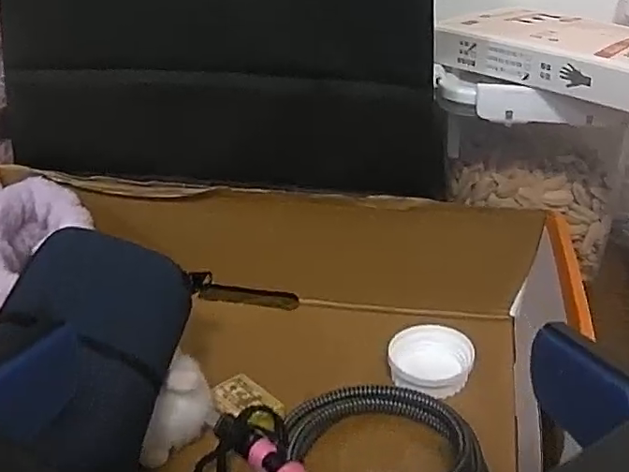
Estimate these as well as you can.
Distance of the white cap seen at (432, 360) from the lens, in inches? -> It's about 12.6in away.
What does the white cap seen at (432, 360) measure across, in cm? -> About 4.1cm.
